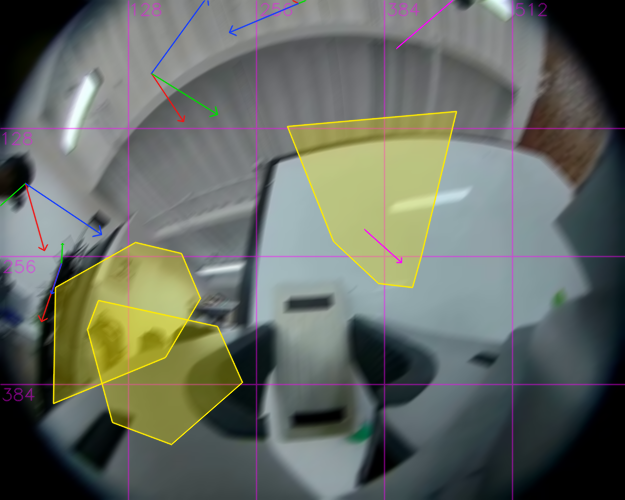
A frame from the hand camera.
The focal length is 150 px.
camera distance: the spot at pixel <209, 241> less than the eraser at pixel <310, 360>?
no
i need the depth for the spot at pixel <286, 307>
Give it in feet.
0.4 ft
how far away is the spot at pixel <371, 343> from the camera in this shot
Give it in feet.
0.3 ft
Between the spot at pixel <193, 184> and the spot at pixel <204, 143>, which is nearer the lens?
the spot at pixel <204, 143>
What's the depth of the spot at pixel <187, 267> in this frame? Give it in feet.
8.2 ft
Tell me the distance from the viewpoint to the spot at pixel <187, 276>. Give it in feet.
7.9 ft
